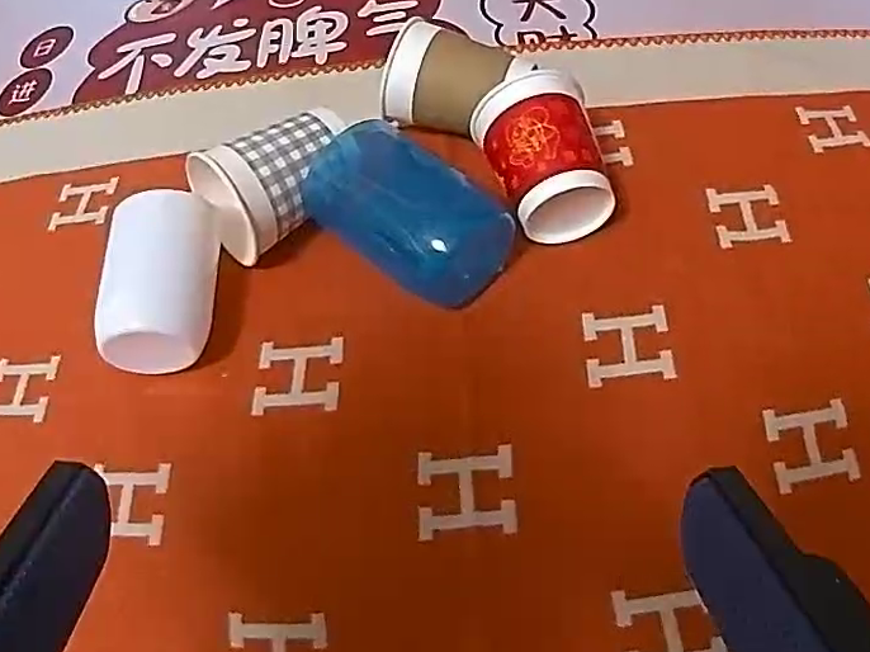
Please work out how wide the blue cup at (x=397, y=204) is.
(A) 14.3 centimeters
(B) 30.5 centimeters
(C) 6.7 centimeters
(C) 6.7 centimeters
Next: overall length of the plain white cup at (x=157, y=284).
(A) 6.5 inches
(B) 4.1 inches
(B) 4.1 inches
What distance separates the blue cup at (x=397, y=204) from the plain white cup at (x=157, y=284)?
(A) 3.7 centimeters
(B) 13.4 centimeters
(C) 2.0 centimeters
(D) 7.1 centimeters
(B) 13.4 centimeters
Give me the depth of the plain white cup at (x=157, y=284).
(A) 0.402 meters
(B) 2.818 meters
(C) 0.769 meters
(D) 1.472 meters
(A) 0.402 meters
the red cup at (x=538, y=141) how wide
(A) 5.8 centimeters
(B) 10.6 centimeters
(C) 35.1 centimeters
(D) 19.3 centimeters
(A) 5.8 centimeters
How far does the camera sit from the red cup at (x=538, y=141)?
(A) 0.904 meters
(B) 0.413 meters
(B) 0.413 meters
